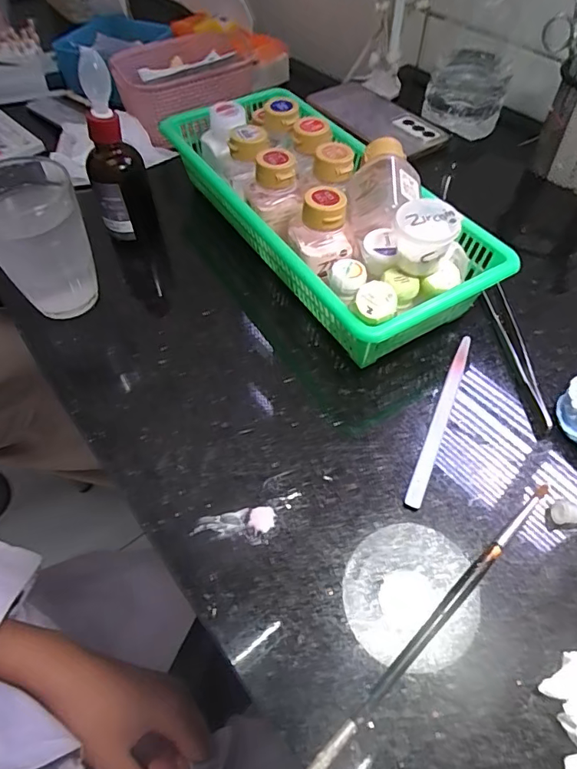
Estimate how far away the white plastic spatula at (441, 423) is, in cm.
30.5
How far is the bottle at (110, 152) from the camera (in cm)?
36.9
